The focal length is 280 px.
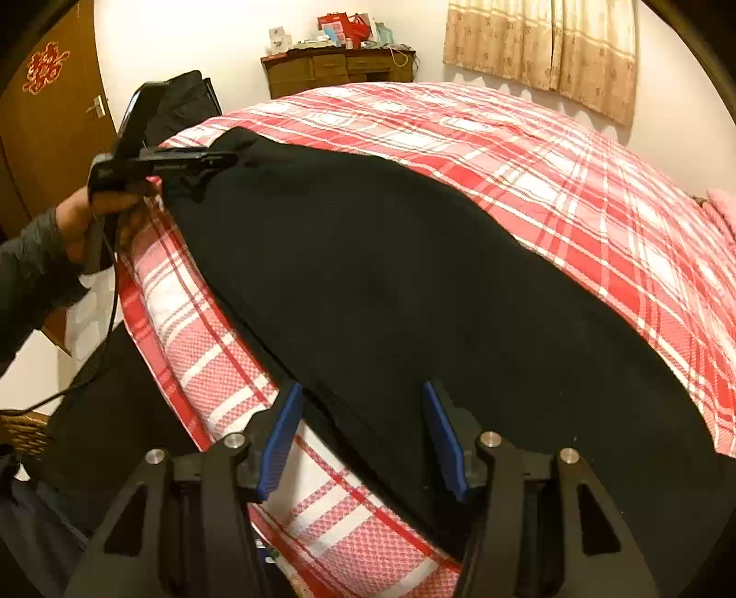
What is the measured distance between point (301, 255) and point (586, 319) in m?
0.168

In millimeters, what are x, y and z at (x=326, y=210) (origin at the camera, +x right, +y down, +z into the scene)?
(-22, -68, 177)

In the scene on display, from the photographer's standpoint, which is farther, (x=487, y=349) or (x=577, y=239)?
(x=577, y=239)

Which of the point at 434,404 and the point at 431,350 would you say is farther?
the point at 431,350

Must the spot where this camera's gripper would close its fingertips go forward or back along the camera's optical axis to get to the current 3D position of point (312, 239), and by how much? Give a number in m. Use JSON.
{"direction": "forward", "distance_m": 0.036}

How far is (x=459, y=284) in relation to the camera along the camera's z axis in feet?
0.444

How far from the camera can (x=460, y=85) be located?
2.783 feet

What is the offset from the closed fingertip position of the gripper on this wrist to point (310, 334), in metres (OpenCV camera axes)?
(-0.024, -0.027, 0.004)

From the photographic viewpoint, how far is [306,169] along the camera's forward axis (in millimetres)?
203

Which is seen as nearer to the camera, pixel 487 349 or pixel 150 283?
pixel 487 349

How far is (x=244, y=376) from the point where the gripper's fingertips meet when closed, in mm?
61

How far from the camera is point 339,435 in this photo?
111 mm

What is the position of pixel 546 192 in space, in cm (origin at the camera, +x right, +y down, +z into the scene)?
(18.6, -12.0, 21.6)

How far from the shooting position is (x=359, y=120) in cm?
35.4

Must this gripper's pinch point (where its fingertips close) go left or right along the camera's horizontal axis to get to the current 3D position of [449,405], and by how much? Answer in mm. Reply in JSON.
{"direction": "right", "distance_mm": 31}

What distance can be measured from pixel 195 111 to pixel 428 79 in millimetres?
1842

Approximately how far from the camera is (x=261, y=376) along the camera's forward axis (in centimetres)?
13.5

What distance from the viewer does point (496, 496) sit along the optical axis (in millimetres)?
51

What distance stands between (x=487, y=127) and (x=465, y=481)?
49.3 cm

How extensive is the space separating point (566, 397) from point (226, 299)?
0.190 meters

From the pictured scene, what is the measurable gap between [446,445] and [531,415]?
4.9cm

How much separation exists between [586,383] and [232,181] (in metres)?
0.294

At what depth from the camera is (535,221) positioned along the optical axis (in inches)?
7.23

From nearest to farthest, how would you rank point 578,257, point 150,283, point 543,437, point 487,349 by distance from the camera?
1. point 543,437
2. point 487,349
3. point 578,257
4. point 150,283

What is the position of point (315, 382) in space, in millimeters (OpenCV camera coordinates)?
(-19, 29, 118)

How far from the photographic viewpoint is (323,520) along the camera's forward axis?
93 mm

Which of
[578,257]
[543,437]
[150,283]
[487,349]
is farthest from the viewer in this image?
[150,283]
